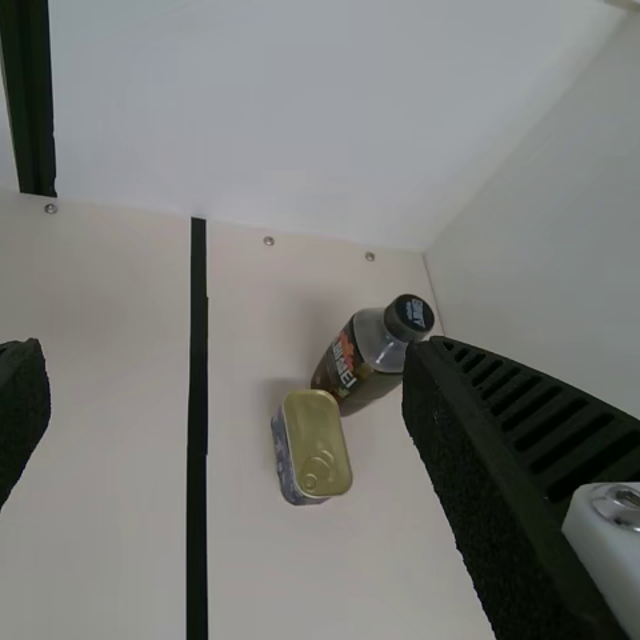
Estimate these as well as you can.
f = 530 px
Prompt: What's the biggest dimension of the tin?
Response: 10.2 cm

Prompt: For my lab report, what is the width of the tin?
Response: 6.6 cm

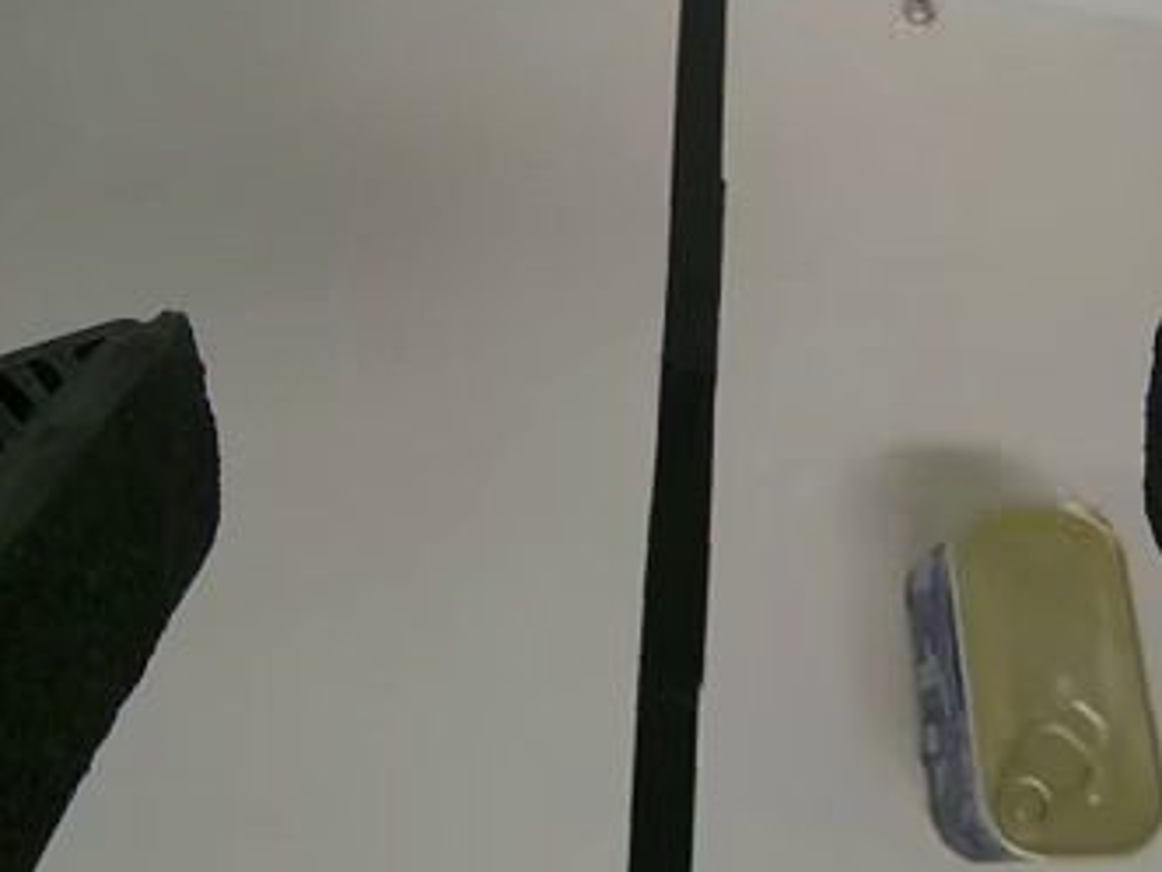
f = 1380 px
Prompt: What's the biggest dimension of the gold-lidded tin?
Response: 9.7 cm

Prompt: For my lab report, what is the width of the gold-lidded tin?
Response: 6.7 cm

